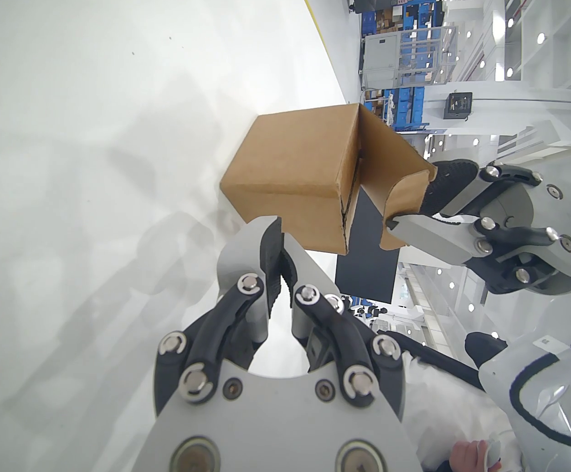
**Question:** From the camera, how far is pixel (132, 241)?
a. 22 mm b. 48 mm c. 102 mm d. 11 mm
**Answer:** c

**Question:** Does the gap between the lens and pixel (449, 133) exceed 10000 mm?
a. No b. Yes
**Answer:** a

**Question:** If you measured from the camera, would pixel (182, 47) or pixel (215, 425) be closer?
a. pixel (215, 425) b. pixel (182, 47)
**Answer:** a

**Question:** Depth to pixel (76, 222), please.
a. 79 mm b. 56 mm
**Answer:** a

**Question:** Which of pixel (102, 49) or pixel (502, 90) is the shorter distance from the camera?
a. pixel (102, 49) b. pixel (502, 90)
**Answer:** a

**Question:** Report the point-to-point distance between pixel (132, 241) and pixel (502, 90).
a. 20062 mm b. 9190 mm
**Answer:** b

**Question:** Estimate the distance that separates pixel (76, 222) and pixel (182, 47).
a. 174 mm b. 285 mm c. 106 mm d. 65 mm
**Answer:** c

